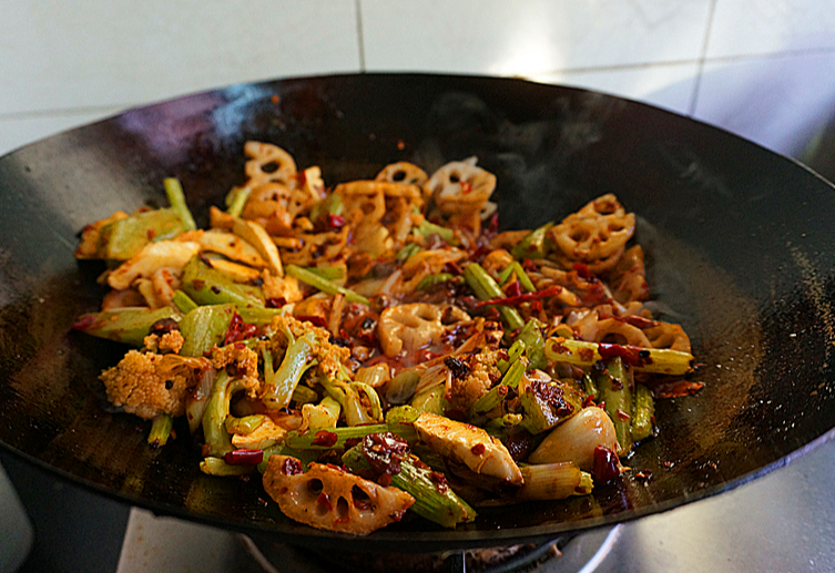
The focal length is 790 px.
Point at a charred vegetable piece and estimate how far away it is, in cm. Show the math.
Position in the image: (420, 489)
Opposite edges: (349, 449), (474, 519)
Size in the image = √((474 − 349)² + (519 − 449)²) = 143 px
True size ≈ 5.3 cm
Depth = focal length × true size ÷ size in the image = 790 × 5.3 ÷ 143 = 29.3 cm
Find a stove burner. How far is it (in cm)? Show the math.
Position in the image: (441, 562)
Opposite edges: (258, 562), (604, 555)
Size in the image = √((604 − 258)² + (562 − 555)²) = 346 px
True size ≈ 15.9 cm
Depth = focal length × true size ÷ size in the image = 790 × 15.9 ÷ 346 = 36.3 cm
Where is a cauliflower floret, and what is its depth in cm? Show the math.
Position in the image: (152, 382)
Opposite edges: (107, 389), (210, 367)
Size in the image = √((210 − 107)² + (389 − 367)²) = 105 px
True size ≈ 4.7 cm
Depth = focal length × true size ÷ size in the image = 790 × 4.7 ÷ 105 = 35.4 cm
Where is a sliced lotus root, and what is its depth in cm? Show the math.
Position in the image: (333, 497)
Opposite edges: (263, 479), (401, 514)
Size in the image = √((401 − 263)² + (514 − 479)²) = 142 px
True size ≈ 5.2 cm
Depth = focal length × true size ÷ size in the image = 790 × 5.2 ÷ 142 = 28.9 cm
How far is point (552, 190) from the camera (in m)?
0.491
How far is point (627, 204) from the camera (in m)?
0.464
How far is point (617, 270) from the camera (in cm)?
44.5
